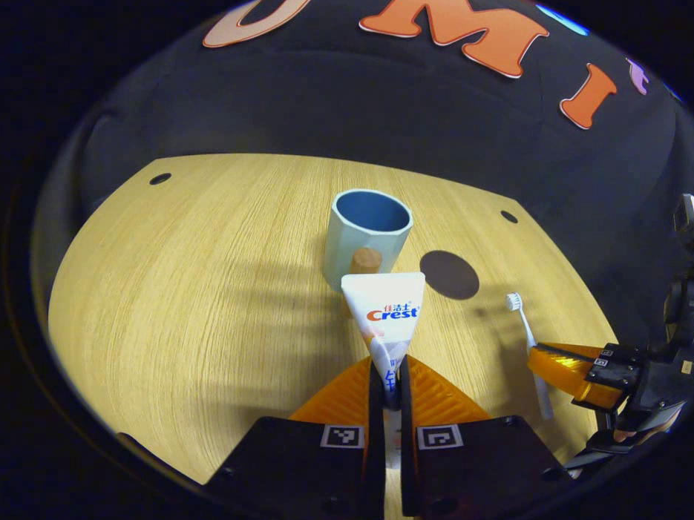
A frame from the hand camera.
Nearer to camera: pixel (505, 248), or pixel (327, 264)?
Pixel (327, 264).
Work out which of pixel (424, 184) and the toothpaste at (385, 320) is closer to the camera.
The toothpaste at (385, 320).
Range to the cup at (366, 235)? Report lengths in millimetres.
192 millimeters.
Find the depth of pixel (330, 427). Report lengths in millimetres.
66 millimeters.
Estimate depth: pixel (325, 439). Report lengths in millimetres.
59 millimeters.
